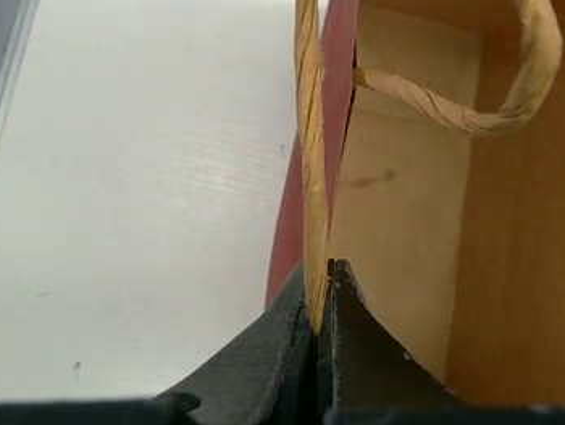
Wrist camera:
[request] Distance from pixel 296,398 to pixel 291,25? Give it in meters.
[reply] That's roughly 0.380 meters.
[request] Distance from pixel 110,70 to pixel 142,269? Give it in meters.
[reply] That's roughly 0.132 meters.
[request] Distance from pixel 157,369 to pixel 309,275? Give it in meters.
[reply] That's roughly 0.312 meters.
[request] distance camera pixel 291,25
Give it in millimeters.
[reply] Close to 424 millimeters.
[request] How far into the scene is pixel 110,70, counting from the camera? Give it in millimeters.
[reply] It's about 424 millimeters away.
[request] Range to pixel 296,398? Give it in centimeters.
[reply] Roughly 7.4 centimeters from the viewpoint.
